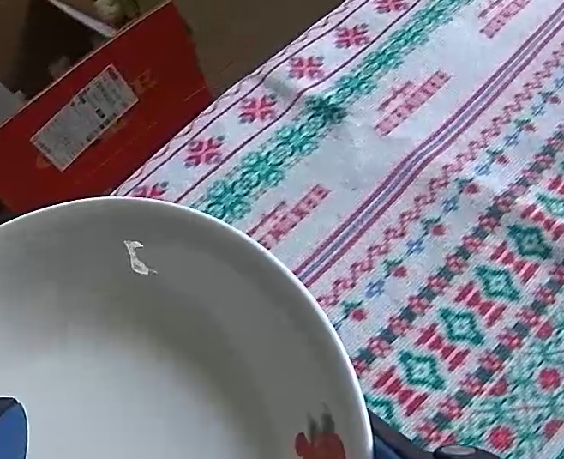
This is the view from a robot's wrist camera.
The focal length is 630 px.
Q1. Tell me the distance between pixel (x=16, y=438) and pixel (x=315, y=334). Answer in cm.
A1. 6.7

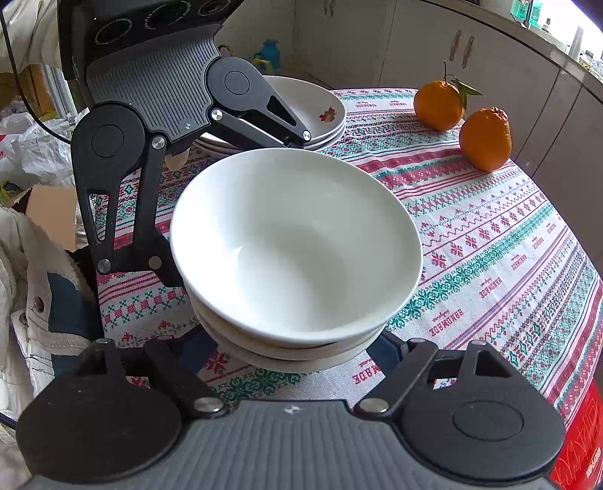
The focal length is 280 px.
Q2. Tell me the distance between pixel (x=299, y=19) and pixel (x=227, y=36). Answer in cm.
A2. 47.9

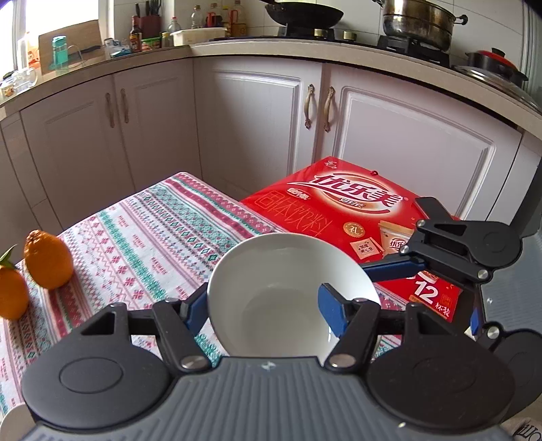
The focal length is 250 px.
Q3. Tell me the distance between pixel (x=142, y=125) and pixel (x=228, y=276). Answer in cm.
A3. 99.2

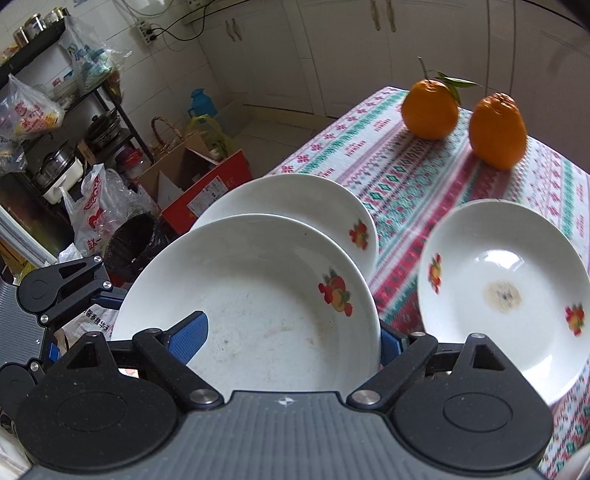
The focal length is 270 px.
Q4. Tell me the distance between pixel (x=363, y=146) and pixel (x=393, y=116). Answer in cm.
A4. 9.4

